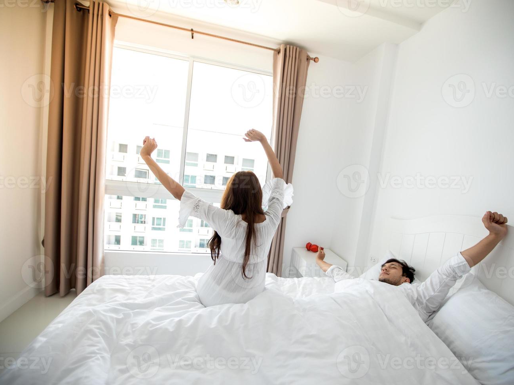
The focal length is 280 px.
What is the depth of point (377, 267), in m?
1.881
